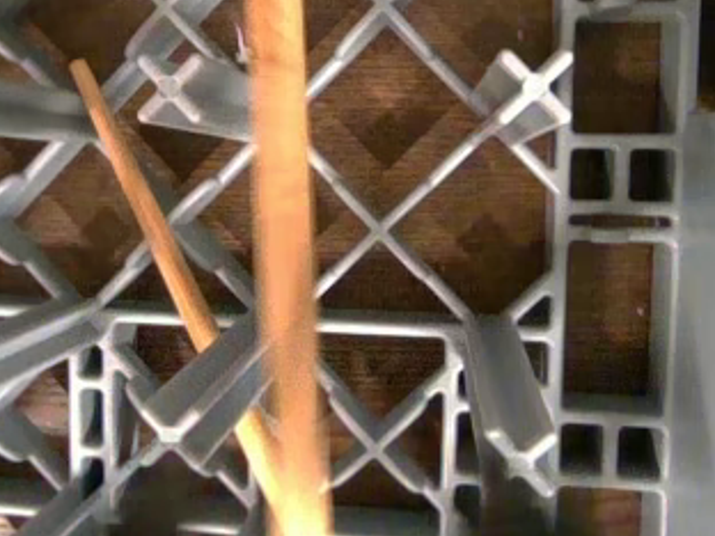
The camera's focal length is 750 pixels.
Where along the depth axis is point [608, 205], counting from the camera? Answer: 179 mm
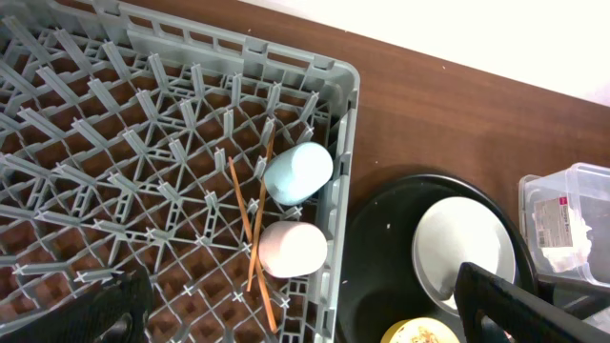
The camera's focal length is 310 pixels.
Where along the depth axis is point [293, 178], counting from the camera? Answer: 379 mm
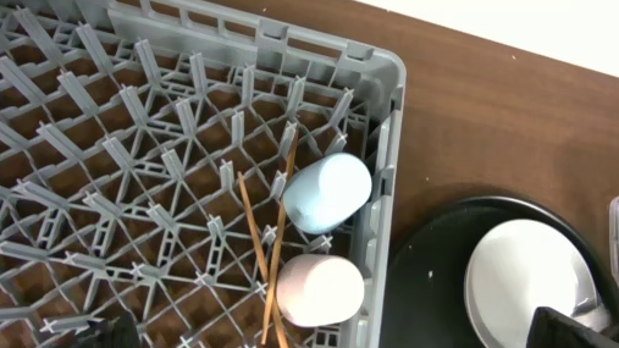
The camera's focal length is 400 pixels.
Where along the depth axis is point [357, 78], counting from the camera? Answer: 482 mm
